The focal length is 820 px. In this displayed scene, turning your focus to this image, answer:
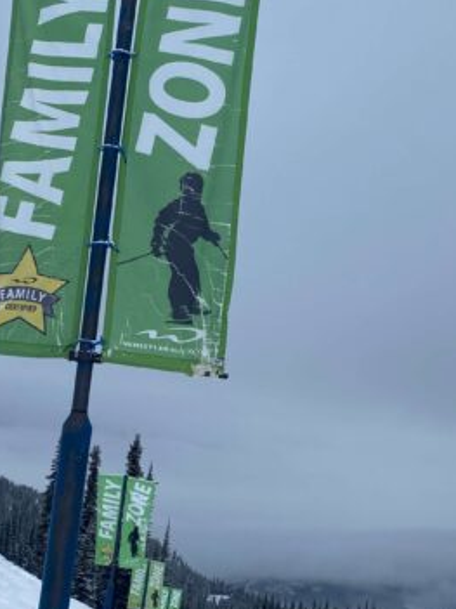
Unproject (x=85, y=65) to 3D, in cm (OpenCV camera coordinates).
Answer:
(-114, -188, 682)

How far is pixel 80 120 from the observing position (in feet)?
22.0

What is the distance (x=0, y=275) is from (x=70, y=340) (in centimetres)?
83

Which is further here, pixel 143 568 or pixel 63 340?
pixel 143 568

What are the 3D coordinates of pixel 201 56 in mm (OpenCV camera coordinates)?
(-214, -1907, 6752)

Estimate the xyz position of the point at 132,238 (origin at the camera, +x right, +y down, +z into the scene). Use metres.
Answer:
(-0.74, -0.49, 6.40)

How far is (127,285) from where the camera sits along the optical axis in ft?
20.7

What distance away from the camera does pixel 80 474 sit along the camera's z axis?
589cm

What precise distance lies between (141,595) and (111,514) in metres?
4.55

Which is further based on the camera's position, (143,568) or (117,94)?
(143,568)

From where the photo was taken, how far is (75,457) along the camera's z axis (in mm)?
5857

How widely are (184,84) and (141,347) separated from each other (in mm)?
2111

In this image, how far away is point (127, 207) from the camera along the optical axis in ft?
21.3

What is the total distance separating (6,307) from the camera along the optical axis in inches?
253

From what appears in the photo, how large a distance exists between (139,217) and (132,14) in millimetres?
1668

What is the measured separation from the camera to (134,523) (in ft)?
87.6

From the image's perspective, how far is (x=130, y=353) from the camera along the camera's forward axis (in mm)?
6166

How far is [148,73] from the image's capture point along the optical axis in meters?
6.74

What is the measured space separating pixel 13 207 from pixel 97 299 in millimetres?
1055

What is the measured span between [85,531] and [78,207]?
55.3 metres

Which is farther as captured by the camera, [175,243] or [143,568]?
[143,568]
